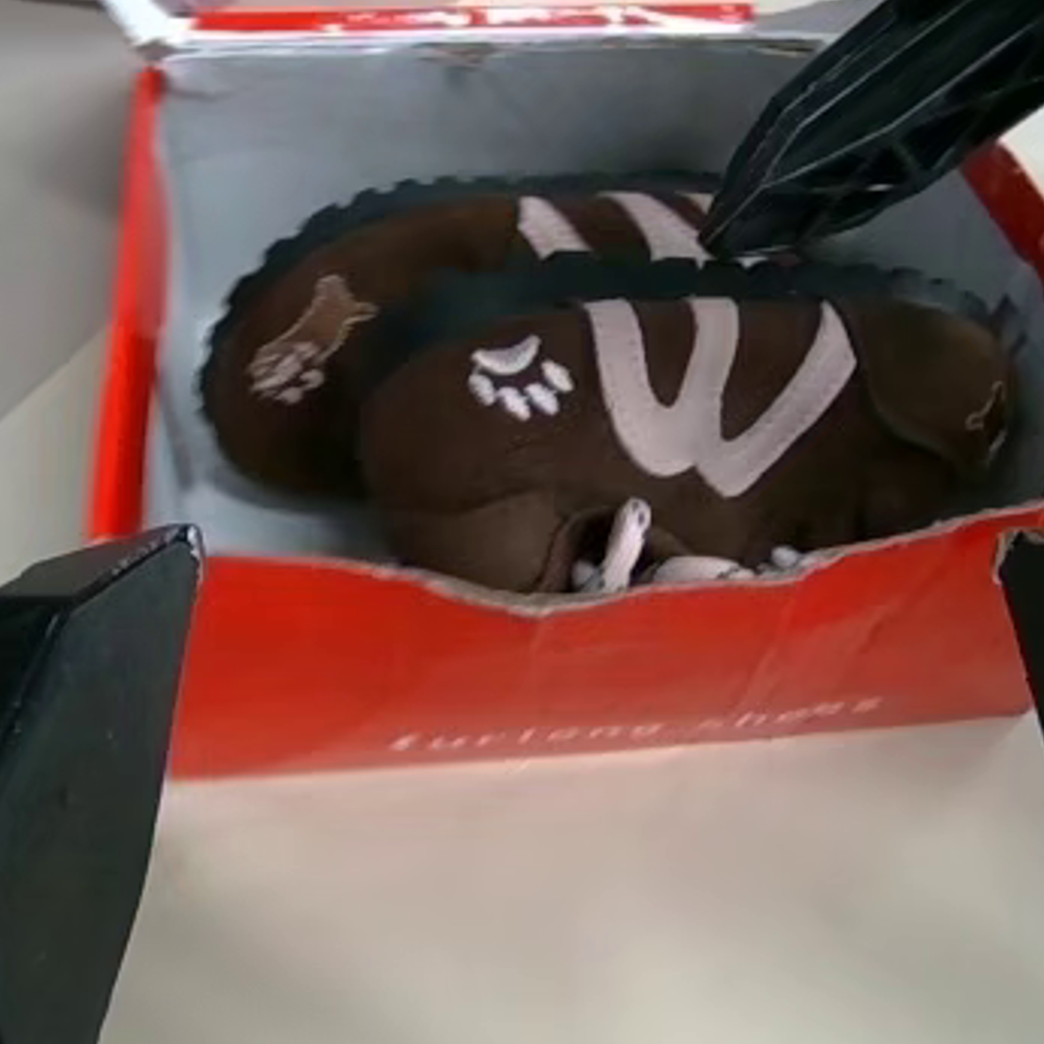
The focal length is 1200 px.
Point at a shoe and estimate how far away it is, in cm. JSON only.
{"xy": [703, 434], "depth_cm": 22.8}
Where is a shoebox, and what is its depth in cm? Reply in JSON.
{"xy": [476, 92], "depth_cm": 29.5}
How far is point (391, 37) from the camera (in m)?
0.286
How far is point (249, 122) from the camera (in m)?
0.297
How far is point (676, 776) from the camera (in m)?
0.258
